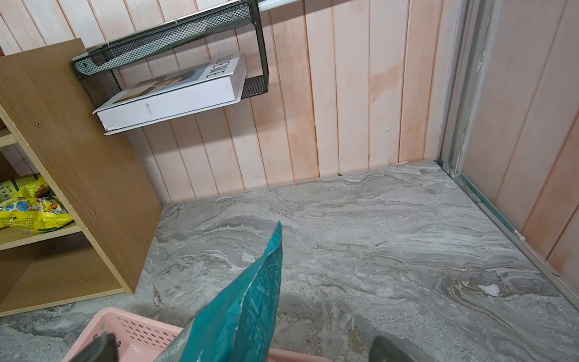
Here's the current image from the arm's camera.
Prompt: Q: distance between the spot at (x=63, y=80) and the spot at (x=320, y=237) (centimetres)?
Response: about 51.4 cm

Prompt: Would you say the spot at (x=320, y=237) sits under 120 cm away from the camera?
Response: yes

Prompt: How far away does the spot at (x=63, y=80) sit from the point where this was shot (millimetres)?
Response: about 386 mm

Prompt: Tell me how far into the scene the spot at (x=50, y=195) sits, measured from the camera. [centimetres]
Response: about 44.5 cm

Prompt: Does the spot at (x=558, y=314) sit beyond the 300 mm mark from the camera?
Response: yes

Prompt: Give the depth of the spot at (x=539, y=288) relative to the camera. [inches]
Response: about 16.4 in

